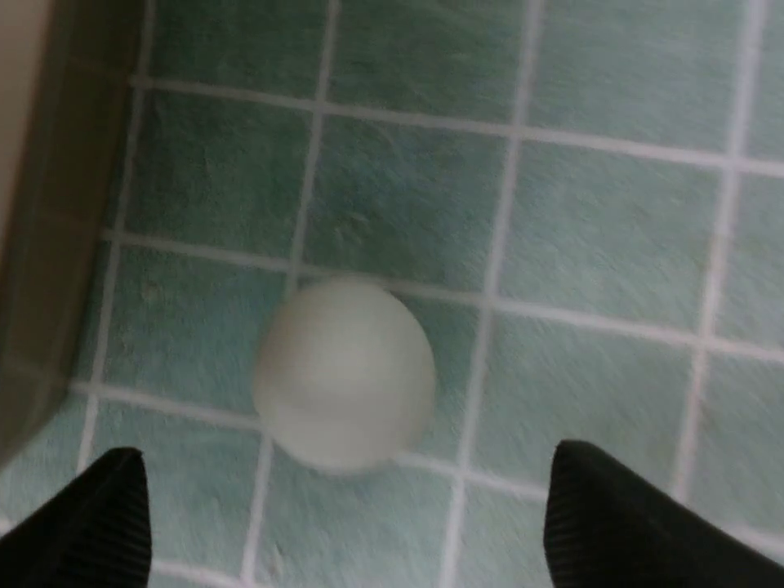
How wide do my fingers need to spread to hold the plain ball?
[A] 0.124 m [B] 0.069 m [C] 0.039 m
C
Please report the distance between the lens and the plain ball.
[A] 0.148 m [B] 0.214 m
A
